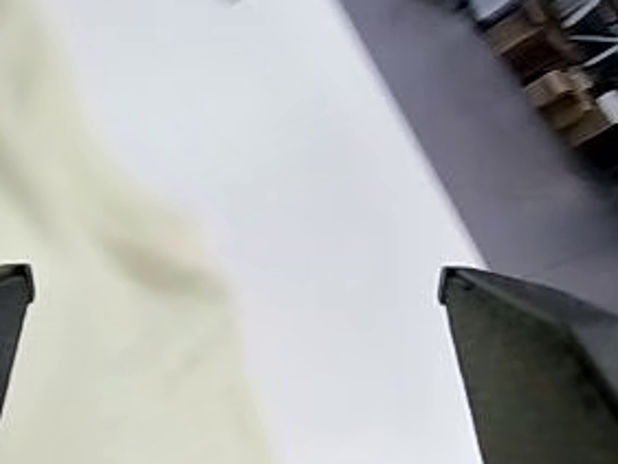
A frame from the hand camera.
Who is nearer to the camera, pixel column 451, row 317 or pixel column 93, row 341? Pixel column 451, row 317.
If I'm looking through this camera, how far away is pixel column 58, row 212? Approximately 16.3 centimeters.
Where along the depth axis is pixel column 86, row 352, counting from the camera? It's about 14.9 centimeters away.
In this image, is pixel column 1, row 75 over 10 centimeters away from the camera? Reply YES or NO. YES
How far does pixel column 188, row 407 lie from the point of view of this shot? About 16.8 centimeters from the camera.
